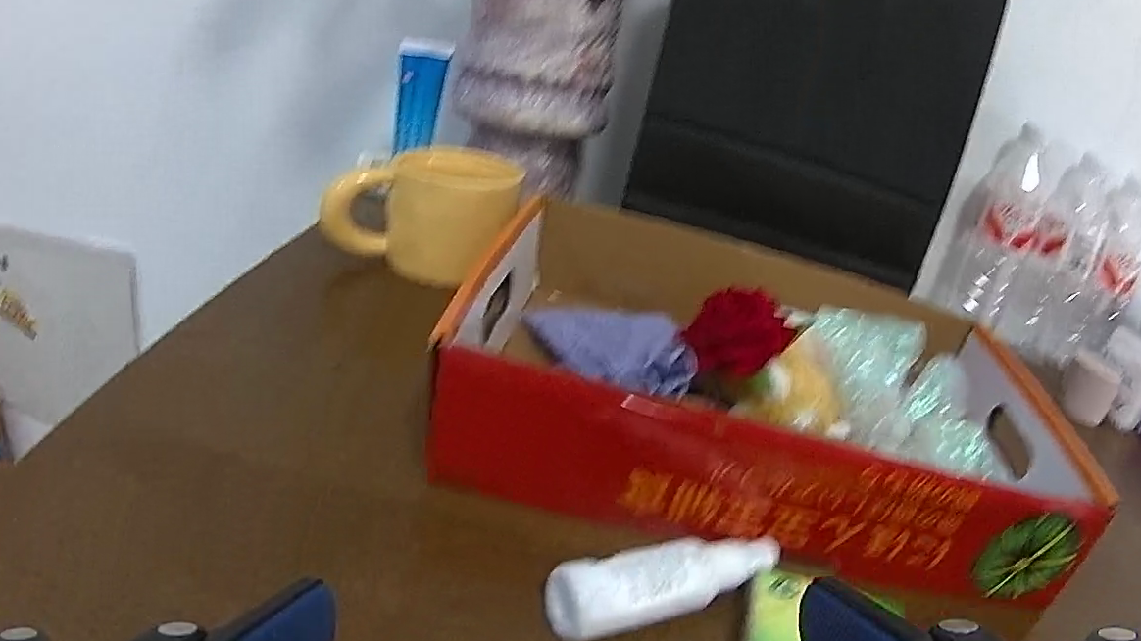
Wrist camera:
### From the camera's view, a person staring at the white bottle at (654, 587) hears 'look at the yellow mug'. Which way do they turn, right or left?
left

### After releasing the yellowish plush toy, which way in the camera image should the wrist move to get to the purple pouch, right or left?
left

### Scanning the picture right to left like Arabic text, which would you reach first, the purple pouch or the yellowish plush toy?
the yellowish plush toy

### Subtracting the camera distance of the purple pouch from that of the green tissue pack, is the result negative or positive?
negative

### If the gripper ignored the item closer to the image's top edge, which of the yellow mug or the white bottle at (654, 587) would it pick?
the white bottle

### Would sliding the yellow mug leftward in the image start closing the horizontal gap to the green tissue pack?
no

